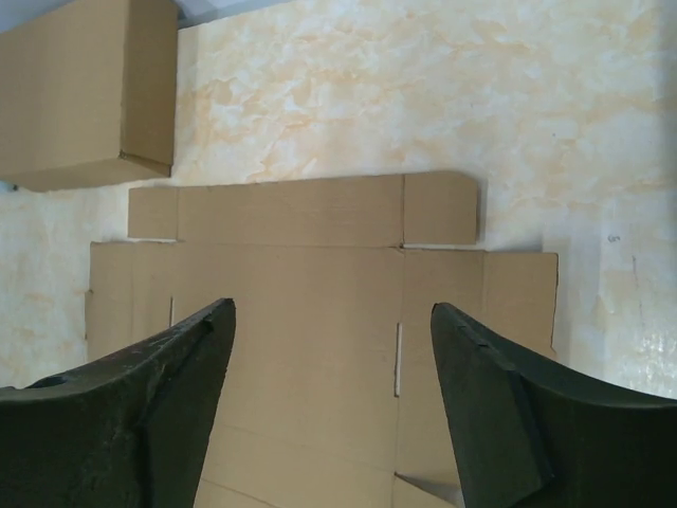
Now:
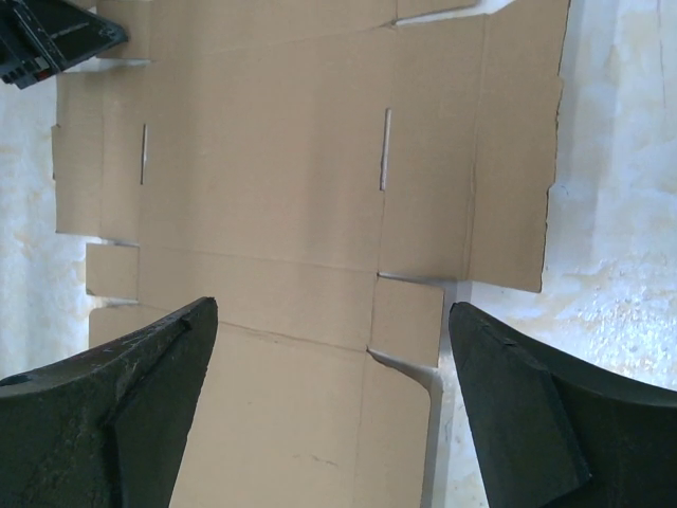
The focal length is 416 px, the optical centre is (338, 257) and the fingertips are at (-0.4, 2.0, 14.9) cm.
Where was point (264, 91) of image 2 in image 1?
[283, 286]
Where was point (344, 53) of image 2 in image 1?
[356, 265]
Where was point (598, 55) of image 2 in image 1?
[585, 302]
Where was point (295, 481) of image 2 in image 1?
out of view
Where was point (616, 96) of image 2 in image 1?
[604, 342]
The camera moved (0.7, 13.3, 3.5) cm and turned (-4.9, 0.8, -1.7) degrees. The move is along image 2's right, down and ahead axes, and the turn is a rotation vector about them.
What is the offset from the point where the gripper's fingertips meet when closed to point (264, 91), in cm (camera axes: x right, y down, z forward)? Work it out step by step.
Match in image 1: (283, 286)
Lens distortion: small
Corrected for the turn = (283, 286) rotated by (4.9, -0.8, 1.7) degrees = (277, 249)
Disparity in y = 249 - 91 = 158 px
Pixels from centre = 249 - 257 = -8 px
Depth = (focal length · move down - pixels from centre · move ahead) / disparity = (416 · 13.3 - (-8) · 3.5) / 158 = (5532.8 - (-28)) / 158 = 5560.8 / 158 = 35.2 cm
Right of the camera = (x - centre x) · depth / focal length = (264 - 338) · 35.2 / 416 = -6.3 cm
Down from the camera = (y - centre y) · depth / focal length = (91 - 257) · 35.2 / 416 = -14.0 cm
From the fingertips = (right, down, depth) - fingertips = (-6.3, -14.0, 35.2) - (-0.4, 2.0, 14.9) = (-5.9, -16.0, 20.3) cm
Between the fingers? no
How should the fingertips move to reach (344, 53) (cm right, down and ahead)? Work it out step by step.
Match in image 1: (356, 265)
Lens distortion: small
Corrected for the turn = (356, 265) rotated by (4.9, -0.8, 1.7) degrees = (350, 230)
Disparity in y = 230 - 53 = 177 px
Pixels from centre = 230 - 257 = -27 px
Depth = (focal length · move down - pixels from centre · move ahead) / disparity = (416 · 13.3 - (-27) · 3.5) / 177 = (5532.8 - (-94.5)) / 177 = 5627.3 / 177 = 31.8 cm
Right of the camera = (x - centre x) · depth / focal length = (344 - 338) · 31.8 / 416 = 0.5 cm
Down from the camera = (y - centre y) · depth / focal length = (53 - 257) · 31.8 / 416 = -15.6 cm
From the fingertips = (right, down, depth) - fingertips = (0.5, -15.6, 31.8) - (-0.4, 2.0, 14.9) = (0.9, -17.6, 16.9) cm
Between the fingers? no
